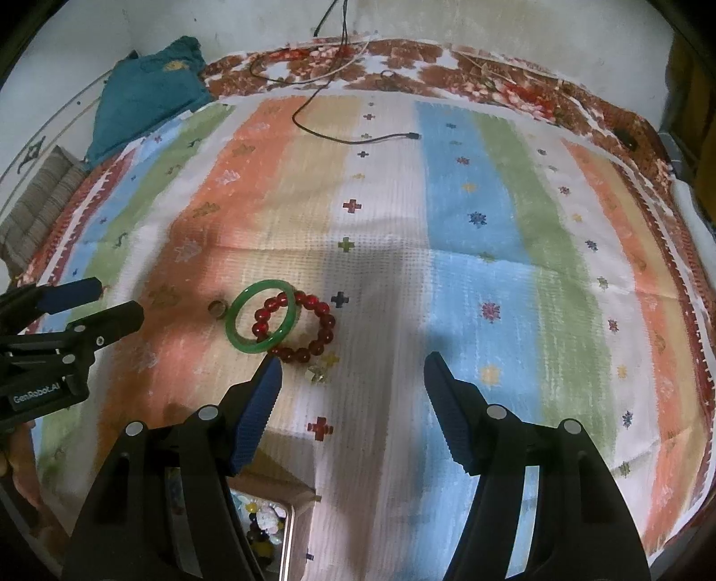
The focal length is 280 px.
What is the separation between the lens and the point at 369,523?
0.150 meters

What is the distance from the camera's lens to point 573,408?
18.2 centimetres

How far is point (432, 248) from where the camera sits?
26.0 cm

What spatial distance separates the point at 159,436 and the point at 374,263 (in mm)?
223

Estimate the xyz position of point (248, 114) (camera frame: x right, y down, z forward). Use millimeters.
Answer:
(-213, -348, 426)

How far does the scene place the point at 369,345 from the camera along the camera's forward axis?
0.222m

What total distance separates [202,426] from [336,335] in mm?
165

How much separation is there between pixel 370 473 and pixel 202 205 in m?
0.355

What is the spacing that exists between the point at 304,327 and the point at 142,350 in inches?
6.84

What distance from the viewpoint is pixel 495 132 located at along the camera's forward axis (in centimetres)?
39.3

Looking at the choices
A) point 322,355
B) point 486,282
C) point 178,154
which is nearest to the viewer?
point 322,355

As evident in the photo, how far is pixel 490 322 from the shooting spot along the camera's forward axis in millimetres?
225

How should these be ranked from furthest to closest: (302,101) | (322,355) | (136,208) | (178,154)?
(302,101) → (178,154) → (136,208) → (322,355)

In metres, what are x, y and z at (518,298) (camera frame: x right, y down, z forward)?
(0.157, 0.006, 0.236)

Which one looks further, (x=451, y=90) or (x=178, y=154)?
(x=451, y=90)

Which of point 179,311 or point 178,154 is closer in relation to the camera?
point 179,311

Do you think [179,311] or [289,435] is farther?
[179,311]

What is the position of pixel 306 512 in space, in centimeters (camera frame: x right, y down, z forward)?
(-3.6, 15.7, 14.7)

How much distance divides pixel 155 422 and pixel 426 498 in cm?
24.1

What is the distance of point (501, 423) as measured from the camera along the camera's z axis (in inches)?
2.47

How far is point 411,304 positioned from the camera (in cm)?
23.5

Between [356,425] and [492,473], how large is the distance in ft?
0.520

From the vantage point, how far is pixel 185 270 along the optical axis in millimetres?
262
